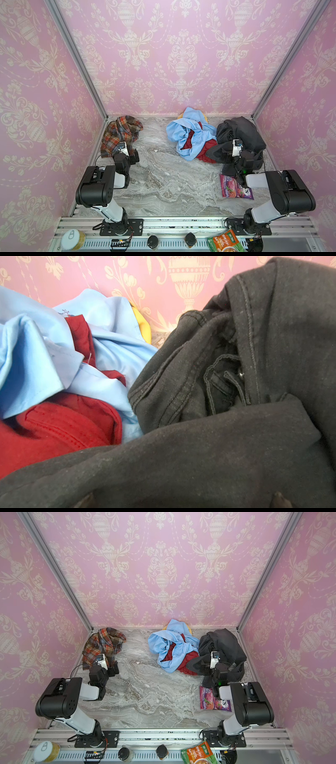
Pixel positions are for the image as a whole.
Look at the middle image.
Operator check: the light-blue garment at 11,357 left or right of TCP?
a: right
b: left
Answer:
b: left
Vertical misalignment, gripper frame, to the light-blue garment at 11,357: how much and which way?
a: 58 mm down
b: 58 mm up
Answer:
b: 58 mm up
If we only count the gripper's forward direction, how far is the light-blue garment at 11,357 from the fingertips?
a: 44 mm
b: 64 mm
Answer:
b: 64 mm
